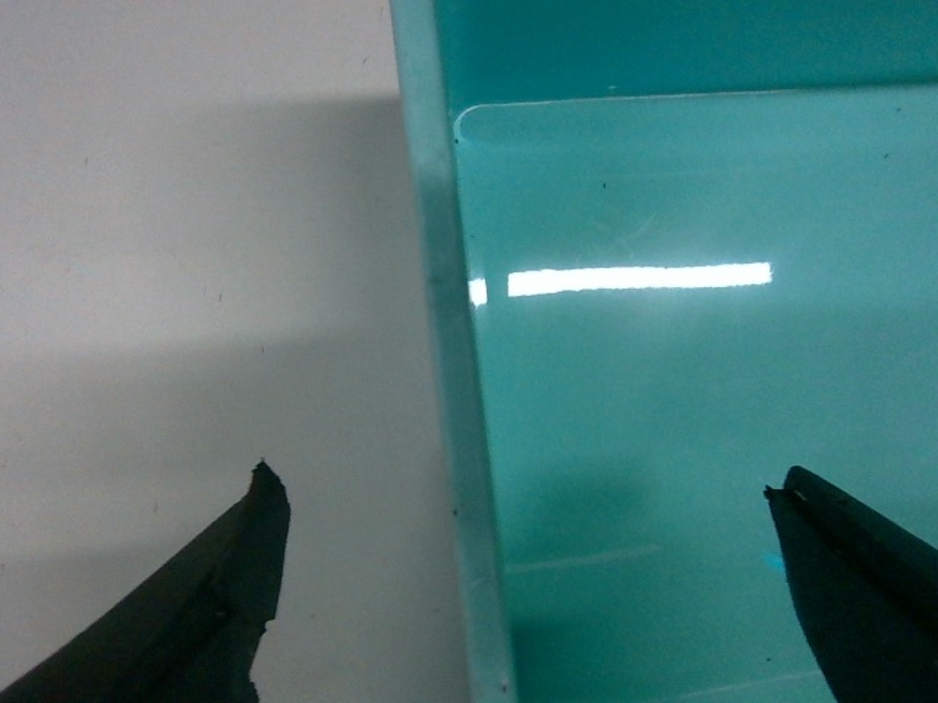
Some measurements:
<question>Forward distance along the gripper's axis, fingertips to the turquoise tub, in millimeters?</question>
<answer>Measured along the approach axis, the fingertips are short of the turquoise tub by 91 mm.</answer>
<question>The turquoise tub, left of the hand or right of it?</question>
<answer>With respect to the fingers, the turquoise tub is located on the right.</answer>
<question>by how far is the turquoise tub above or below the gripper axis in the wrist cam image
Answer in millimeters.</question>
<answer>In the gripper frame, the vertical correction needed to align with the turquoise tub is 27 mm up.</answer>
